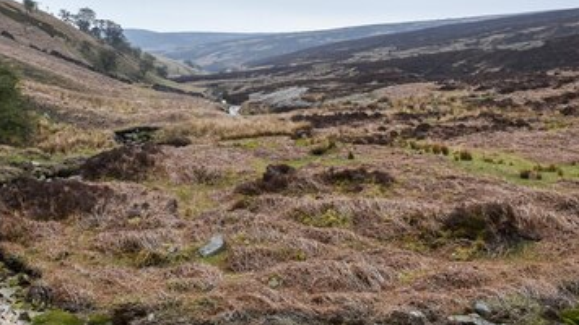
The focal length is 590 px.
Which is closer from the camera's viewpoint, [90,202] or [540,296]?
[540,296]

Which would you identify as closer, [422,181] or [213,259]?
[213,259]

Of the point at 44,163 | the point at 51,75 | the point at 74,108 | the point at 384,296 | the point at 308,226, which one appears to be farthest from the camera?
the point at 51,75

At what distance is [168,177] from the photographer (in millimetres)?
27833

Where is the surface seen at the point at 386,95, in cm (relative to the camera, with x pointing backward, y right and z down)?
(-7063, 1105, -793)

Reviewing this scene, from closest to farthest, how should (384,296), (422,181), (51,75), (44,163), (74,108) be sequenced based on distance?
(384,296) < (422,181) < (44,163) < (74,108) < (51,75)

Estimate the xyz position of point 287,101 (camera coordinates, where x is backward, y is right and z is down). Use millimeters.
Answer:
(-74477, -465, -7710)

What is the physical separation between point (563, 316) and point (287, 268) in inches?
278

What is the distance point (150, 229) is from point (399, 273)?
8.66 meters

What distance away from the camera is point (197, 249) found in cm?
1920

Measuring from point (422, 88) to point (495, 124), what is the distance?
2969 cm

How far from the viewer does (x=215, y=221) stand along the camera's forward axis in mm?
21583

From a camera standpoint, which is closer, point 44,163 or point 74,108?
point 44,163

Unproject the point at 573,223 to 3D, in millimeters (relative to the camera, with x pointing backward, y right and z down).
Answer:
(-20996, 9233, 1987)

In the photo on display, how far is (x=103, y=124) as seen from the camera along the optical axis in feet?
162

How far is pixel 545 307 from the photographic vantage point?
16129 millimetres

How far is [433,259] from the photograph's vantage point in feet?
62.4

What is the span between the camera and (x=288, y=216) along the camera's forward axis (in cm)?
2182

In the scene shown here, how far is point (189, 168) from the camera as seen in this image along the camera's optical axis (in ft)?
94.4

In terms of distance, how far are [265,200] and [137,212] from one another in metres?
5.07

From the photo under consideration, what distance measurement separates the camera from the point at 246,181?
26.6 meters

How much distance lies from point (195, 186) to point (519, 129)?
78.2 ft

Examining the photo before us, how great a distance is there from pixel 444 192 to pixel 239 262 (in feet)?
32.7
